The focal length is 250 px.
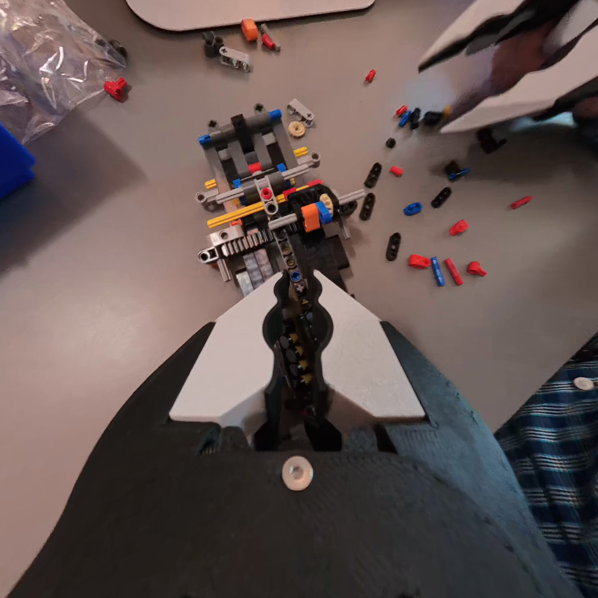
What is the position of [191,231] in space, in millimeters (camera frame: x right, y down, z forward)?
(-73, -46, 171)

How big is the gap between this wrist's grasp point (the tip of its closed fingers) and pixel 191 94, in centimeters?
16.3

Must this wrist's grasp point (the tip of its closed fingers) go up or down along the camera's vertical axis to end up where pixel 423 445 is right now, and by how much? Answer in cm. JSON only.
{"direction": "down", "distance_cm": 4.9}

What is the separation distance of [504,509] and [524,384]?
0.713 ft

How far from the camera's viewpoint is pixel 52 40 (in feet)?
0.543

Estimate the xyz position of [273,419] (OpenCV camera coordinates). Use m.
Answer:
(-0.016, 0.076, 0.159)

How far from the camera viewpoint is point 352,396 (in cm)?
6.8

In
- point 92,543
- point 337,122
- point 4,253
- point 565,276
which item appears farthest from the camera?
point 565,276

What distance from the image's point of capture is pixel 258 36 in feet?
0.687

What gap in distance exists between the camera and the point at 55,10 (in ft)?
0.551

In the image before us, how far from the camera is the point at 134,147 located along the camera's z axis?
0.564ft

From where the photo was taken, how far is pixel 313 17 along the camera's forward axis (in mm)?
225

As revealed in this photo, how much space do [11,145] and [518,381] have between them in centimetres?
35.7

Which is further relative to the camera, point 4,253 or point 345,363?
point 4,253

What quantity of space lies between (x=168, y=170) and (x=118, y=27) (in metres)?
0.118

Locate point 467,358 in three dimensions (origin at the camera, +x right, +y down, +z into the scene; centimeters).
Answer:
(13.3, 4.7, 19.9)

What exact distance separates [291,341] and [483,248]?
197mm

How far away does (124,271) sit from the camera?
6.20 inches

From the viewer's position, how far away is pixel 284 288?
0.121 m

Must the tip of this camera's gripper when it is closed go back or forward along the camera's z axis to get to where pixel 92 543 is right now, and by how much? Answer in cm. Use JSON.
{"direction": "back", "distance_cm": 11.1}

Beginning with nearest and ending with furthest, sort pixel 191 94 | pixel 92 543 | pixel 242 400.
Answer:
pixel 92 543
pixel 242 400
pixel 191 94

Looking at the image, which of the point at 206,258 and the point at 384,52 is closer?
the point at 206,258

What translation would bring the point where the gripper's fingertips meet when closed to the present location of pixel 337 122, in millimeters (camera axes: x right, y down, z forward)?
(32, -133, 60)

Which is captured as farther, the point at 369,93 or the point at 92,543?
the point at 369,93

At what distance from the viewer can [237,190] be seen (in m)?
0.149

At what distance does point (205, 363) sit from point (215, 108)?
0.662 ft

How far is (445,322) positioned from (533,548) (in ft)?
0.580
